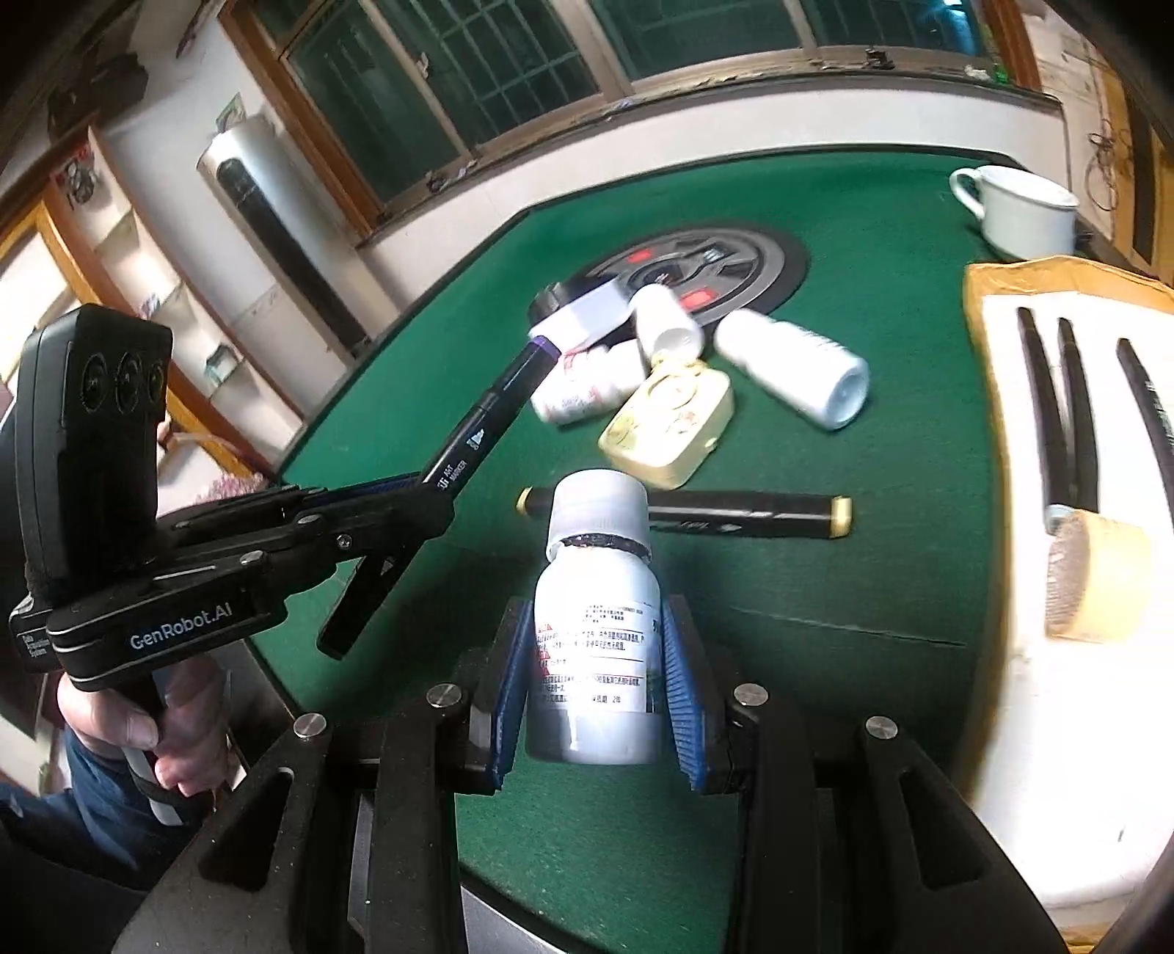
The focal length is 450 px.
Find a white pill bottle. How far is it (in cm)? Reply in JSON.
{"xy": [596, 638], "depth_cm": 9.6}
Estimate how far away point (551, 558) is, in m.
0.12
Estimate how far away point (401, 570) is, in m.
0.15
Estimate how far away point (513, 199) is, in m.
1.29
